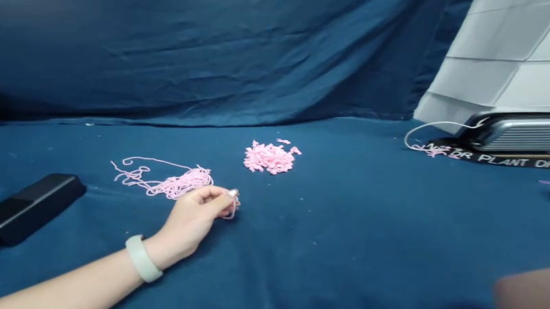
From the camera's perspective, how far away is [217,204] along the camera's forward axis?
0.280 metres

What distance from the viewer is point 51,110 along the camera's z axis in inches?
22.45

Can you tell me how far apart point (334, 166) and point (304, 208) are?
0.168m

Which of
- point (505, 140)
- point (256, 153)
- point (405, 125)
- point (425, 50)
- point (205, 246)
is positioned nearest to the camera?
point (205, 246)

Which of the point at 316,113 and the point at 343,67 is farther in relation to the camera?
the point at 316,113

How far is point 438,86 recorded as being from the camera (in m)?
0.704

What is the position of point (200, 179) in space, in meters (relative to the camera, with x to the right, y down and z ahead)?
(-0.144, 0.063, 0.407)

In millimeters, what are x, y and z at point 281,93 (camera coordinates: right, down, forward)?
(18, -248, 645)

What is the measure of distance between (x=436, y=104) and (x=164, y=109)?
84.6 cm

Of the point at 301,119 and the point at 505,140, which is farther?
the point at 301,119

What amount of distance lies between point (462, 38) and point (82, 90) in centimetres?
104.1

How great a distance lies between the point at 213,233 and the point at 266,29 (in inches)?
24.36

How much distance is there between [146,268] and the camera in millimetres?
220

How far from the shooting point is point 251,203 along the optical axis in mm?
372

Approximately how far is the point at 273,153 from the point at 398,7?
0.567 meters

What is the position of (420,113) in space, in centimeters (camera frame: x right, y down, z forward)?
(46.3, -18.4, 78.7)

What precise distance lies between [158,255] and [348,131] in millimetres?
619

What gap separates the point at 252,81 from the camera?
0.626 metres

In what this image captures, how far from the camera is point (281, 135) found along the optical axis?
63.3 cm

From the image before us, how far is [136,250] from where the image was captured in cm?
22.3

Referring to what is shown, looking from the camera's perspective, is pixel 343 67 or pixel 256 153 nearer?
pixel 256 153

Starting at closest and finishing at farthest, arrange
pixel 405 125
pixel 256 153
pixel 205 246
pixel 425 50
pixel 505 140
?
1. pixel 205 246
2. pixel 256 153
3. pixel 505 140
4. pixel 425 50
5. pixel 405 125

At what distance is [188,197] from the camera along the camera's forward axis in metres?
0.283
